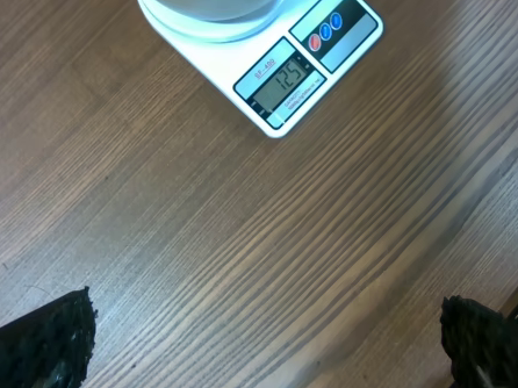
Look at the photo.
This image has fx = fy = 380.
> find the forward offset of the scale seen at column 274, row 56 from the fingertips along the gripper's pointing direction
0.276 meters.
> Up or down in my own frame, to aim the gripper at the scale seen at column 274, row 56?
Up.
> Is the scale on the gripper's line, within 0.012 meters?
Nope.
